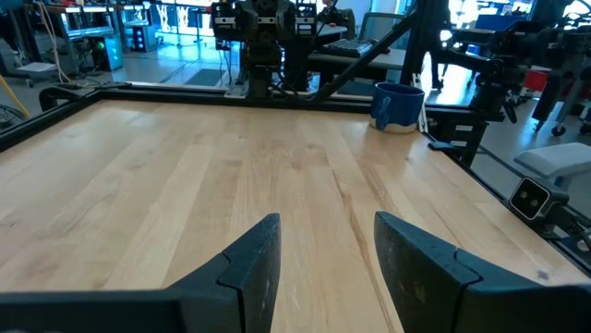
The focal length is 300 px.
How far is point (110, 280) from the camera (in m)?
0.250
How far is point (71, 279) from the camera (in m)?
0.248
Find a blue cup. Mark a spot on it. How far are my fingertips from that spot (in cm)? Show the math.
Where the fingertips would meet: pixel (325, 222), depth ≈ 11.0 cm
Blue cup: pixel (397, 103), depth ≈ 59.8 cm
Forward = object depth - fingertip depth = 59.8 - 11.0 = 48.8 cm
Right of the fingertips ≈ 18.9 cm
Down from the fingertips ≈ -15.3 cm
Distance = sqrt(forward^2 + right^2 + down^2) = sqrt(48.8^2 + 18.9^2 + (-15.3)^2) = 54.5 cm
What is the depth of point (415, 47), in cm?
69.1
